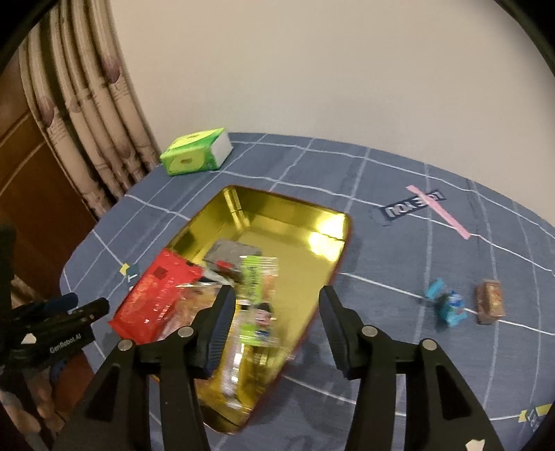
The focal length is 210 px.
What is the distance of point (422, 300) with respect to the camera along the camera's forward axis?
0.607 ft

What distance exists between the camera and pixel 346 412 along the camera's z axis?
5.17 inches

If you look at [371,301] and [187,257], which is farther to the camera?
[187,257]

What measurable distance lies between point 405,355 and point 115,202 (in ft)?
3.32

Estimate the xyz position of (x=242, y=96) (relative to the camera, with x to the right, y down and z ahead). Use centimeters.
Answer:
(-8.5, -34.3, 44.5)

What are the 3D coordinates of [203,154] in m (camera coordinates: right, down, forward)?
(-0.142, -0.157, 0.380)

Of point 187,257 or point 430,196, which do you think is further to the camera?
point 430,196

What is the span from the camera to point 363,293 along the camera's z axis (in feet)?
0.68

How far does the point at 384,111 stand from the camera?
1.052 ft

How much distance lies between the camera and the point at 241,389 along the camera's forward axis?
13.0 centimetres

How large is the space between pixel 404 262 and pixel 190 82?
671mm

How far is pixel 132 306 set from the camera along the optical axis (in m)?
0.17

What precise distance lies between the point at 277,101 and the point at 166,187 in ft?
1.02

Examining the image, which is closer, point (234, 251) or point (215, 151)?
point (234, 251)

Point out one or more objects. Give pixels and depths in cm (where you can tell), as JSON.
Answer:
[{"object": "brown snack", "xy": [489, 302]}, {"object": "tin", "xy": [312, 222], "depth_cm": 25.5}, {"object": "blurred clear-and-green packet", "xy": [258, 278]}, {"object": "red packet", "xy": [156, 295], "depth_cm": 17.9}, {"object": "blue snack", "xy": [447, 307], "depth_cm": 15.4}]

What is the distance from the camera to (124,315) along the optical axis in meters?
0.16

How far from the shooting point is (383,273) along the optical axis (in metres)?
0.22

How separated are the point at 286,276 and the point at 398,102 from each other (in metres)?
0.37
